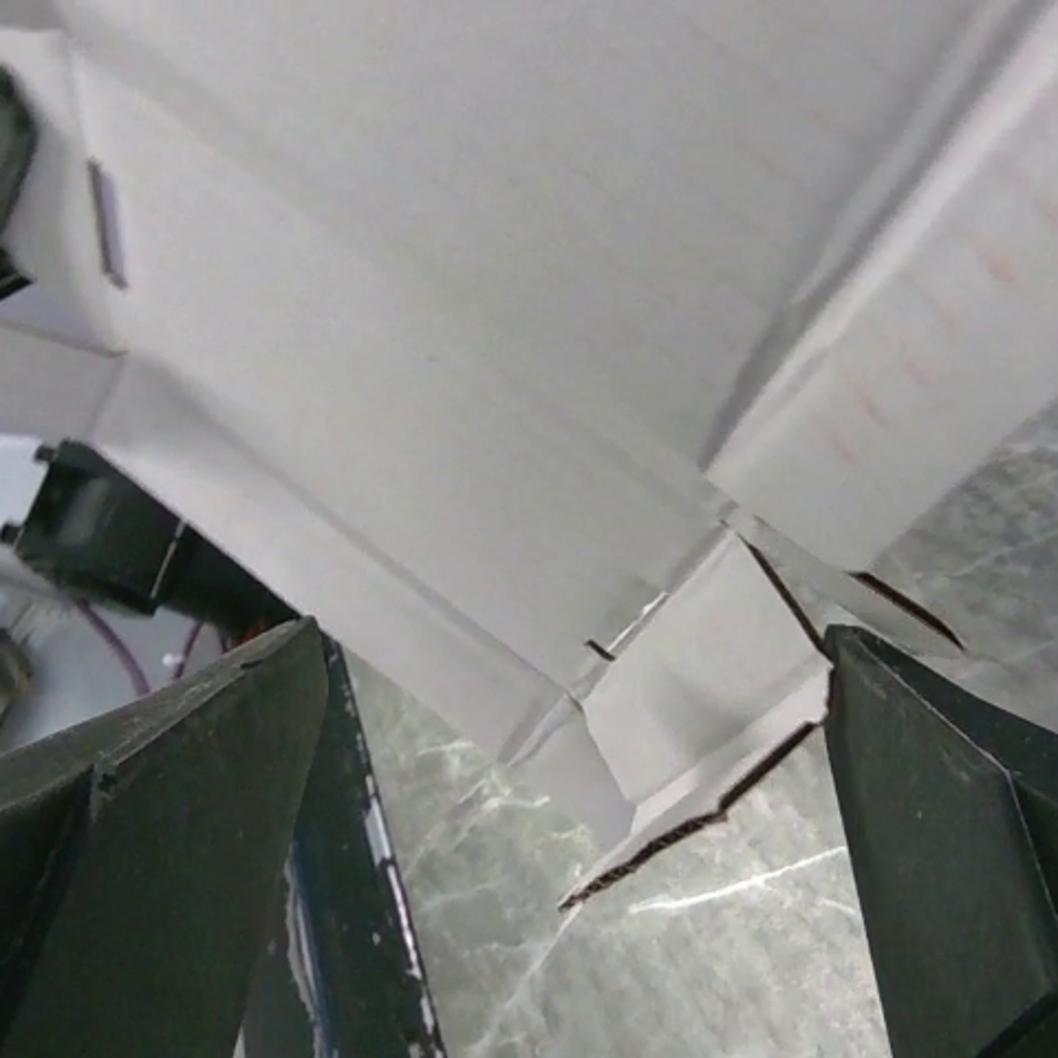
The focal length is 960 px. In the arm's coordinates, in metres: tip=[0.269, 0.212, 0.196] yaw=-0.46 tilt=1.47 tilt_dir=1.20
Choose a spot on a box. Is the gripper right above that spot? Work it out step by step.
Box: pixel (717, 706)
Going straight down, the gripper lands at: (680, 699)
Error right in the picture ≈ 0.007 m
Error up in the picture ≈ -0.002 m
Picture right, in the arm's axes = (cos(yaw), sin(yaw)) = (cos(-0.46), sin(-0.46)) = (0.896, -0.444)
Picture up, in the arm's axes = (-sin(yaw), cos(yaw)) = (0.444, 0.896)
Move = error right × picture right + error up × picture up = 0.007 × (0.896, -0.444) + (-0.002) × (0.444, 0.896) = (0.005, -0.005) m
Target = tip + move = (0.269, 0.212) + (0.005, -0.005) = (0.274, 0.207) m
Length of the move = √(0.005² + (-0.005)²) = 0.007 m
Lined up (within 0.02 m)? 0.007 < 0.02, so yes
